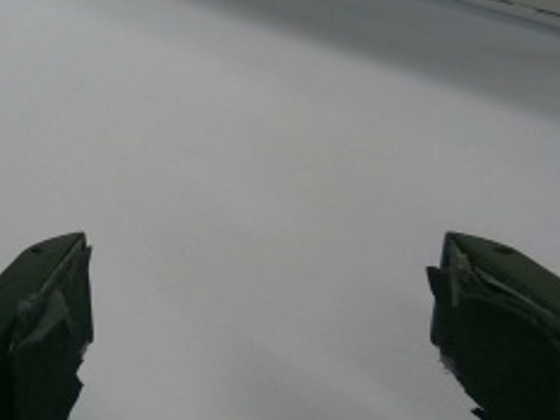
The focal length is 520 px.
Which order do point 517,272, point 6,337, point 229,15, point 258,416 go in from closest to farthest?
point 6,337
point 517,272
point 258,416
point 229,15

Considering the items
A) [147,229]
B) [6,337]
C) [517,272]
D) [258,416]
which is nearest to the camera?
[6,337]

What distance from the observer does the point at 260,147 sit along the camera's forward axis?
0.723 ft

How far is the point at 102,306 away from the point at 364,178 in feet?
0.366

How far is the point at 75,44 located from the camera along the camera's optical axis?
268 mm

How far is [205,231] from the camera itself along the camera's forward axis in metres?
0.203

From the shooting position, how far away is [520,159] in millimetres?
203

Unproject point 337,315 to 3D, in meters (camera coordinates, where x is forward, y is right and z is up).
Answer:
(0.180, 0.019, -0.036)

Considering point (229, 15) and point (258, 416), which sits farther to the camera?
point (229, 15)

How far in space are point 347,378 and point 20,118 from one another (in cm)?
19.5

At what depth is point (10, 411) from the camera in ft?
0.208

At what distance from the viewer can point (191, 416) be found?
167mm

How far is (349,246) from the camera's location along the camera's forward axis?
7.62 inches

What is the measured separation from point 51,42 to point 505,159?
22.7 cm

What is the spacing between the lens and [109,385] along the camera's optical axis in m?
0.175

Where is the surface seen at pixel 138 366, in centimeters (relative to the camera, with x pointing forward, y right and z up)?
(17.8, -5.0, -5.5)

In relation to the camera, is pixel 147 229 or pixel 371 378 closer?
pixel 371 378

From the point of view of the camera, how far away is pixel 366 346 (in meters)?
0.174

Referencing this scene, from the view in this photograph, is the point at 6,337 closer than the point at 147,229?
Yes

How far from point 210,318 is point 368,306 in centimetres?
5.5

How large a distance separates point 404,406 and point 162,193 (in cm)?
12.2

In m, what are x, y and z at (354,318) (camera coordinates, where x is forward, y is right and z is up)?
(0.179, 0.025, -0.037)

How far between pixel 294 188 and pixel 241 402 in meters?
0.084
